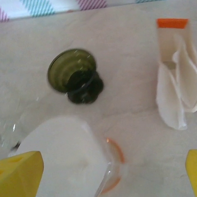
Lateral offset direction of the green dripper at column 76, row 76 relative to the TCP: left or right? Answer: I'd say left.
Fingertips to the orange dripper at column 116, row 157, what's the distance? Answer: Distance is 25.0 cm.
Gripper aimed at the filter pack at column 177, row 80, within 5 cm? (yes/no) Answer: no
